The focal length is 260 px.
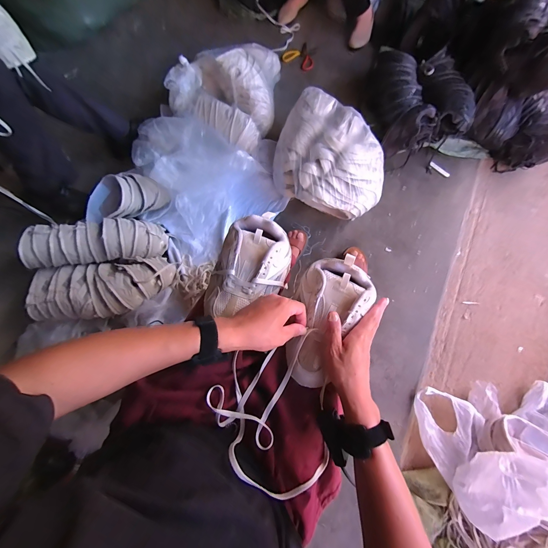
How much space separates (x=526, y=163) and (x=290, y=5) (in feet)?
4.13

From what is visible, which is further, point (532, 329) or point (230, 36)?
point (230, 36)

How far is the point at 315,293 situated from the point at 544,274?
105.8cm

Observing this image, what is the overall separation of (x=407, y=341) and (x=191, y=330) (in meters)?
0.80

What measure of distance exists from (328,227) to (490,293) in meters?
0.62

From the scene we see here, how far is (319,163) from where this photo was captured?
0.89 meters

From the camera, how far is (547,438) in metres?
0.71

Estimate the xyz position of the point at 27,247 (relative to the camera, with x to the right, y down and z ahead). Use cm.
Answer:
(-73.9, -7.8, 78.5)

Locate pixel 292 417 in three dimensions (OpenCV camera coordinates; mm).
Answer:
(29, 228, 416)

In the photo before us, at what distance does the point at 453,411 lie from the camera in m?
0.78

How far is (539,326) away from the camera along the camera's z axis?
0.90 m

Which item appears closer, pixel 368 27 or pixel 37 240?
pixel 37 240

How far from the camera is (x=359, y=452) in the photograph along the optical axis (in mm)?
333

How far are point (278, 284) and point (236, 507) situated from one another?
0.31 metres

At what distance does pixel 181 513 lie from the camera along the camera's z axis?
0.878 feet

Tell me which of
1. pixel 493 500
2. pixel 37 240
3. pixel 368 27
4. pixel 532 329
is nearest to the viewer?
pixel 493 500

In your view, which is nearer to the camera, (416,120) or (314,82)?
(416,120)

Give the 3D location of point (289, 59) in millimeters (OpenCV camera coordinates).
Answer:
(74, -991, 1207)

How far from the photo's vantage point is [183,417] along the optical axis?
1.311 feet

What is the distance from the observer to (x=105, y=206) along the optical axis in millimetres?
903

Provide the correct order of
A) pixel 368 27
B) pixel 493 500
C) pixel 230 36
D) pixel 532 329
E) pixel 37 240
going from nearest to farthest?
pixel 493 500 → pixel 37 240 → pixel 532 329 → pixel 368 27 → pixel 230 36

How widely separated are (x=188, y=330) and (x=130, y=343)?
0.214ft

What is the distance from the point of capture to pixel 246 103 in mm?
1004
